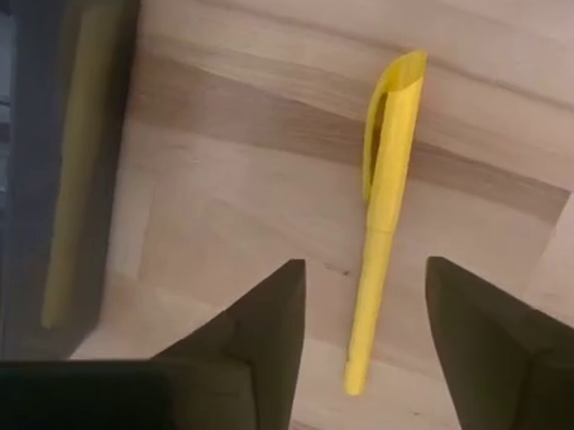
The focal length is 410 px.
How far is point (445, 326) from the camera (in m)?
0.092
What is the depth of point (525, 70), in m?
0.148
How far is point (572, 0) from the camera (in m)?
0.141
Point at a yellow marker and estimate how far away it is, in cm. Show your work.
Location: (384, 215)
Edge pixels: (345, 390), (402, 55)
Apparent size = sqrt((402 - 345)**2 + (390 - 55)**2) = 340 px
True size ~ 13.8 cm
Distance = focal length * true size / apparent size = 410 * 13.8 / 340 = 16.6 cm
